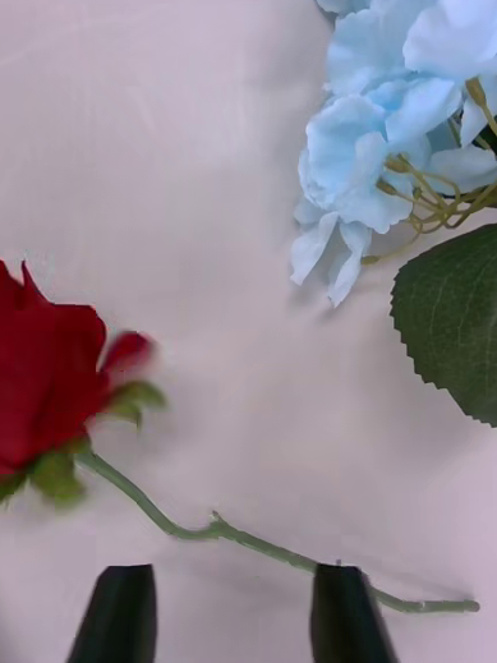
- estimated depth of the spot at (68, 95): 216 millimetres.
- the spot at (320, 285) depth from viewpoint: 252 millimetres.
- distance camera to the spot at (159, 541): 225 millimetres.
- viewer distance to the spot at (97, 276): 219 millimetres.
